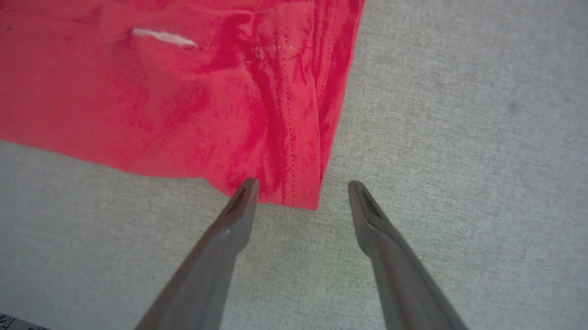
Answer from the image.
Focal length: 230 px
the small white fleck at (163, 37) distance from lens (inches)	4.2
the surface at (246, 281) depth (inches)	4.8
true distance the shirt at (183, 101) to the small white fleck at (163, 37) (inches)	1.3
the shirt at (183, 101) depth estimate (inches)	4.4
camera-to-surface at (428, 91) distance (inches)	4.5
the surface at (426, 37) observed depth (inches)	4.5
